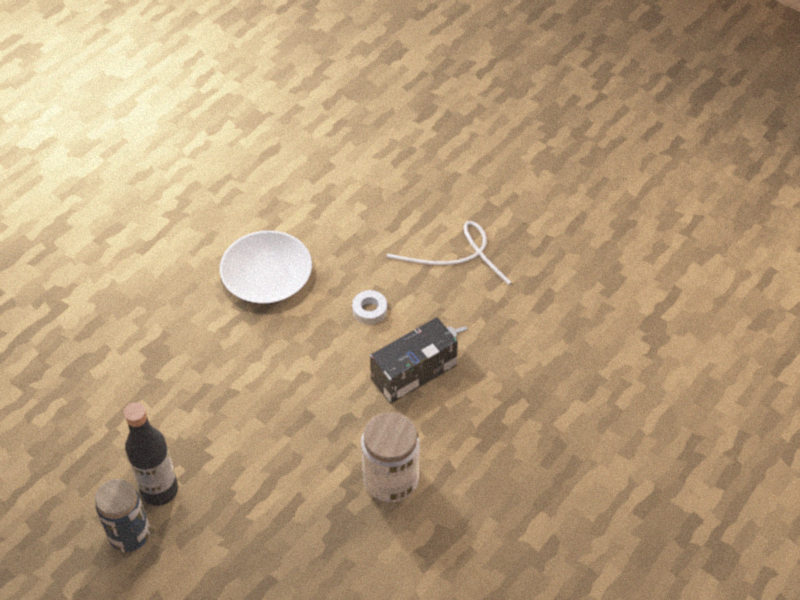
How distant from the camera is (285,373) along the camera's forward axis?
2124mm

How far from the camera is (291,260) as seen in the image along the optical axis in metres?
2.258

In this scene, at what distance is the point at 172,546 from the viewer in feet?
6.353

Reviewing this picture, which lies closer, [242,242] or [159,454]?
[159,454]

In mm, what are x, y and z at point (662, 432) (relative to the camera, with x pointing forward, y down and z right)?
(2055, 214, 424)

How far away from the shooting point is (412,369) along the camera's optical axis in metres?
2.048

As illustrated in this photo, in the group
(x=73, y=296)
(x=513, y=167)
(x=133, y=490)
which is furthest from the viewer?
(x=513, y=167)

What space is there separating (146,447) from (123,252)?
0.536 metres

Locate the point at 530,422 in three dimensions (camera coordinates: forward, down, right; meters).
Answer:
(2.067, 0.199, 0.212)

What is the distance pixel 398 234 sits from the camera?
230.4 cm

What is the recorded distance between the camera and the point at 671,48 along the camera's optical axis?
8.520 feet

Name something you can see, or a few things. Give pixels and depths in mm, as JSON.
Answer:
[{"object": "box", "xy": [413, 360], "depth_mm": 2050}]

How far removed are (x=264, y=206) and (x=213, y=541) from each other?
675 mm

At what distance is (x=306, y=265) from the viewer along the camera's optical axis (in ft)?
7.321

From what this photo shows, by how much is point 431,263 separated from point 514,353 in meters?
0.234

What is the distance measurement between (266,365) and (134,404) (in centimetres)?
35.5

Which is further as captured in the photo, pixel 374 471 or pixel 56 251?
pixel 56 251

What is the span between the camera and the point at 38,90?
2.526 metres
